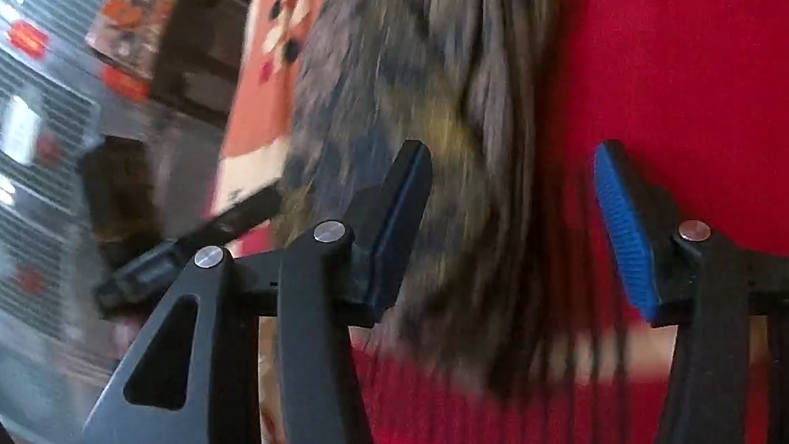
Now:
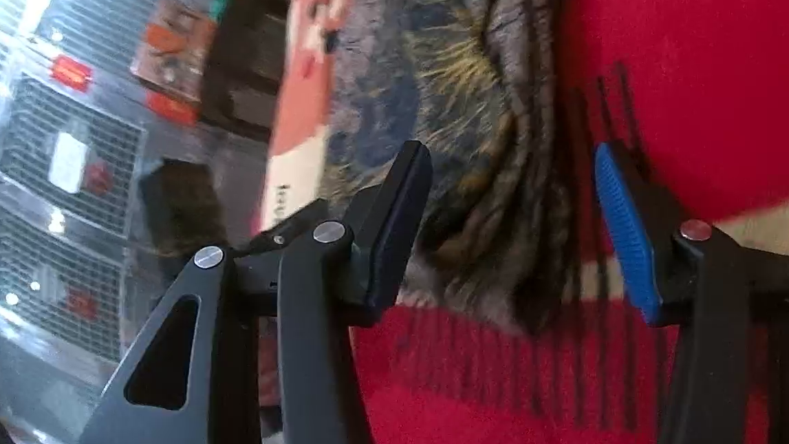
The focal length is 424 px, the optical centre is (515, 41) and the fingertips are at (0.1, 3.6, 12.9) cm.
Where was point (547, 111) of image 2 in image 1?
[528, 198]
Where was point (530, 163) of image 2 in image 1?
[507, 249]
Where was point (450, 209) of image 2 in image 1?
[428, 289]
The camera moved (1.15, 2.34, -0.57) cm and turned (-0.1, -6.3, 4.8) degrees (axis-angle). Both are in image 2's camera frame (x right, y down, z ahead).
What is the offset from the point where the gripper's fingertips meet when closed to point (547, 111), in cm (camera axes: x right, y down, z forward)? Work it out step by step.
Same point in image 1: (528, 198)
Lens distortion: too large to triangulate
Depth ≈ 13.5 cm
Right of the camera = (x − centre x) × depth / focal length = (547 − 515) × 13.5 / 424 = 1.0 cm
Down from the camera = (y − centre y) × depth / focal length = (111 − 41) × 13.5 / 424 = 2.2 cm
From the fingertips = (right, down, depth) − fingertips = (1.0, 2.2, 13.5) − (0.1, 3.6, 12.9) = (0.9, -1.4, 0.6) cm
Between the fingers? maybe
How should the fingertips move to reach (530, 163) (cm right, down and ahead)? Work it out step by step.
Same point in image 1: (507, 249)
Lens distortion: too large to triangulate
Depth ≈ 12.7 cm
Right of the camera ≈ 0.5 cm
Down from the camera ≈ 3.8 cm
From the fingertips = (right, down, depth) − fingertips = (0.5, 3.8, 12.7) − (0.1, 3.6, 12.9) = (0.4, 0.2, -0.2) cm
Between the fingers? yes
